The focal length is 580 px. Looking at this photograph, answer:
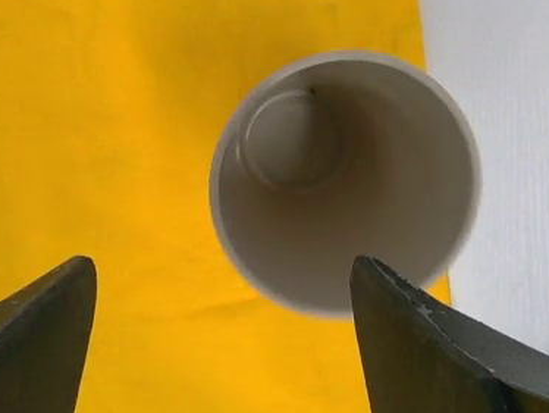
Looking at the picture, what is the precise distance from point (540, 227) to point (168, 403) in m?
0.235

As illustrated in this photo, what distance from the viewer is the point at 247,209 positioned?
9.97 inches

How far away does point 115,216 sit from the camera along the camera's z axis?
307 mm

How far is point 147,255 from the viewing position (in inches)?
12.34

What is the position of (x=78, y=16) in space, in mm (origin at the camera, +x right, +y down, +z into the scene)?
(-100, -97, 283)

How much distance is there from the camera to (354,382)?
34.2cm

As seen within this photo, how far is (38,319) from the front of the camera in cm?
10.2

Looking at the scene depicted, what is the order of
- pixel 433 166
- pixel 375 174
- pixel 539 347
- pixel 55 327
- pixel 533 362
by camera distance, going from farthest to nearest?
pixel 539 347 → pixel 375 174 → pixel 433 166 → pixel 55 327 → pixel 533 362

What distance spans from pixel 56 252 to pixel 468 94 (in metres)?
0.239

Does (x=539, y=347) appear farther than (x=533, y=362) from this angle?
Yes

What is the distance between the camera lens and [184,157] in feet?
0.997

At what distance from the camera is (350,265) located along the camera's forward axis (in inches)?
8.99

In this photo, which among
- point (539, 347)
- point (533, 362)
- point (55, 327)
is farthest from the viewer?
point (539, 347)

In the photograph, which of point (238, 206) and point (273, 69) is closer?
point (238, 206)

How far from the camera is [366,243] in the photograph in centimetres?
24.1

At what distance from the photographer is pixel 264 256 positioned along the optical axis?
0.697 feet

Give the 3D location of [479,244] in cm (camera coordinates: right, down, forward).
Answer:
(11.4, 2.1, 33.1)

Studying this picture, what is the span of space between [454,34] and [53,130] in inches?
8.53

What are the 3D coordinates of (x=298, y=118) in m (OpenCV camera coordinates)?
(0.012, -0.047, 0.305)

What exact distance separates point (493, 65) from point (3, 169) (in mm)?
267

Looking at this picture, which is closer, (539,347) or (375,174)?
(375,174)

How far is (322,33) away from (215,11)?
56 millimetres

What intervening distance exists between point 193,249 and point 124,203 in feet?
0.148
